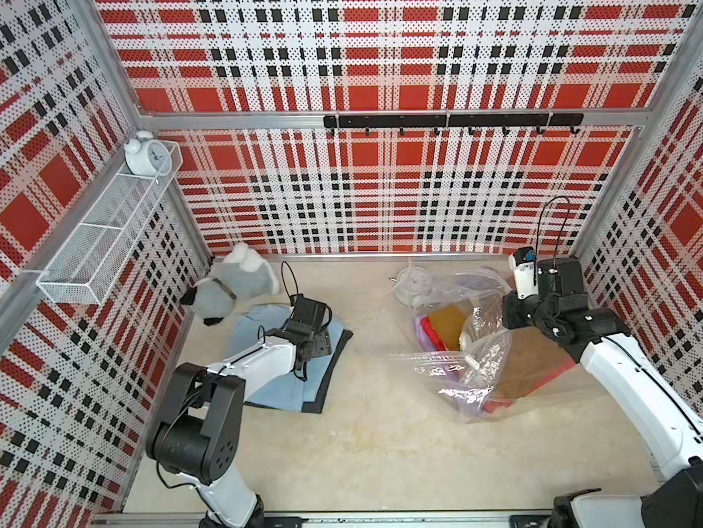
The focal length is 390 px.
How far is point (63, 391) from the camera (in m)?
0.708
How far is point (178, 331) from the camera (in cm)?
112.2
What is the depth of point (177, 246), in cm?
112.4
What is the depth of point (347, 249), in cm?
129.3
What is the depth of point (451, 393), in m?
0.781
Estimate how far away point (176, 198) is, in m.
1.069
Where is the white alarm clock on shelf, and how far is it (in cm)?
(145, 156), 81.1 cm
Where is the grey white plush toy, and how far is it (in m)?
(245, 272), 1.078 m
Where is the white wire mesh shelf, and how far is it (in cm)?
(86, 270), 69.8 cm
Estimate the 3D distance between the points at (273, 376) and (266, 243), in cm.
71.6
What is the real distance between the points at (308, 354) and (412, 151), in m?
0.599
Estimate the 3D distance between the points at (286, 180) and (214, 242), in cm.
33.9
